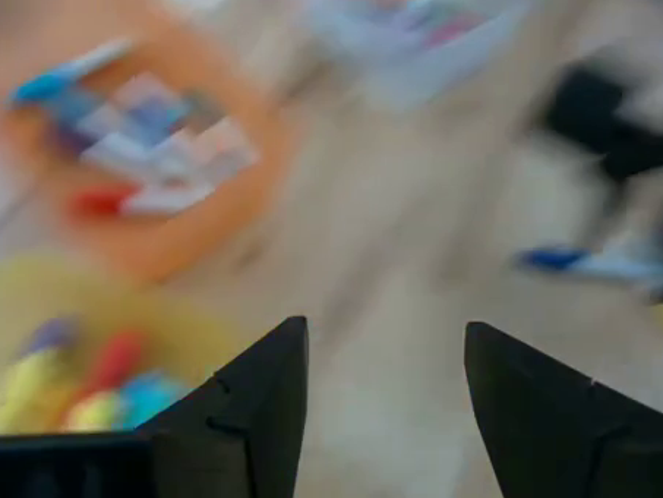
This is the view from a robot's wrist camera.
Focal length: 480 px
Euclidean distance the spot at pixel (429, 365) to the yellow bin at (82, 393) ... 0.18 m.
the spot at pixel (161, 239) distance from viewpoint ... 0.29 m.
depth reading for the yellow bin at (82, 393) ... 0.23 m.
the spot at pixel (312, 235) z-depth ... 0.30 m.
the spot at pixel (237, 62) z-depth ... 0.35 m.
depth of the spot at pixel (125, 148) ... 0.30 m.
measured depth of the spot at pixel (289, 95) ... 0.34 m.
